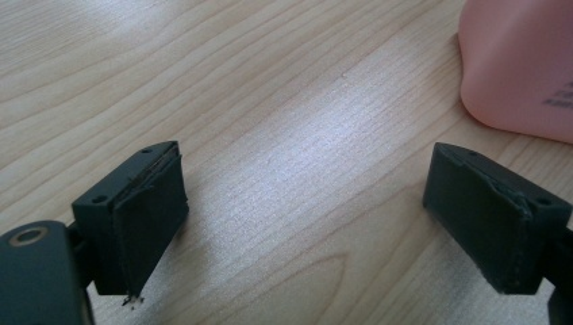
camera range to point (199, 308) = 8.8 cm.
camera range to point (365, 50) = 13.2 cm.
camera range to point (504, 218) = 6.3 cm.
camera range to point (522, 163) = 11.0 cm.
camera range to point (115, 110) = 11.6 cm.
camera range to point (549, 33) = 7.8 cm.
